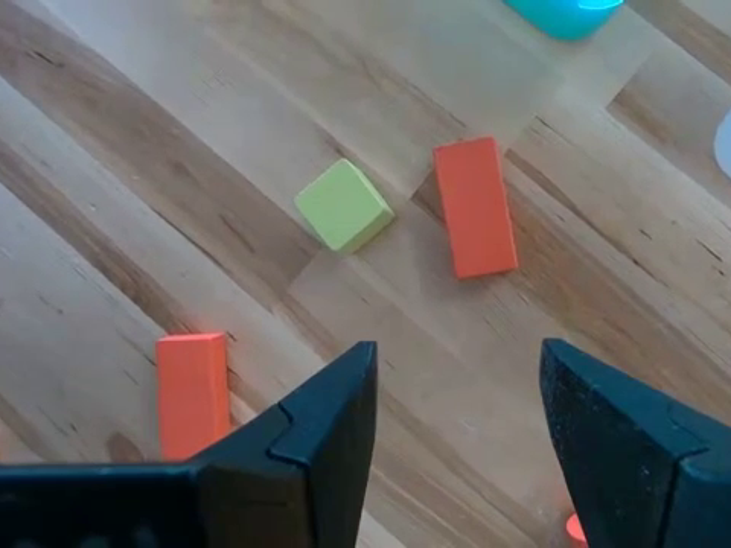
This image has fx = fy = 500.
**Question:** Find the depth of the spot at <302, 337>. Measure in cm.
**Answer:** 25.2

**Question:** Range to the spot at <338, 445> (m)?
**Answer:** 0.072

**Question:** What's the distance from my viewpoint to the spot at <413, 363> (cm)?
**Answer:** 24.0

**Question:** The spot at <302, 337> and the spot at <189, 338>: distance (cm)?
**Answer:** 5.4

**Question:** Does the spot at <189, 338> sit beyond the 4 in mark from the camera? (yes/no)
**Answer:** yes

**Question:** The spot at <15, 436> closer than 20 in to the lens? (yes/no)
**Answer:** yes

